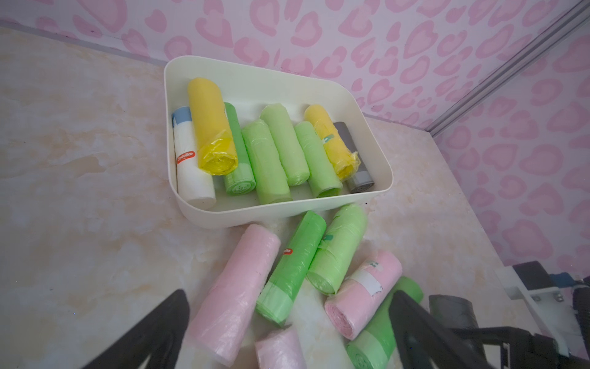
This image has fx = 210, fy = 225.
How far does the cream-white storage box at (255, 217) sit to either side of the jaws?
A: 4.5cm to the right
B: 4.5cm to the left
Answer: B
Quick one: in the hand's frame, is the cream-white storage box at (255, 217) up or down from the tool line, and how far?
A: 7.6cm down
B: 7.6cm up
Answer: A
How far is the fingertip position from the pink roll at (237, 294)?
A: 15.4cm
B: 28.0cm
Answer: A
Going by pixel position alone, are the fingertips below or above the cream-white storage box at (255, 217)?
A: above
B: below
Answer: B
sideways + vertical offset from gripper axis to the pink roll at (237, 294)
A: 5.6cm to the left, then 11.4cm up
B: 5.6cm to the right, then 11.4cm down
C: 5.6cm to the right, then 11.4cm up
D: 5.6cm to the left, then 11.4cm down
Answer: D
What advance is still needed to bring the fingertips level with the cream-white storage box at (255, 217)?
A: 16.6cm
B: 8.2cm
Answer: A
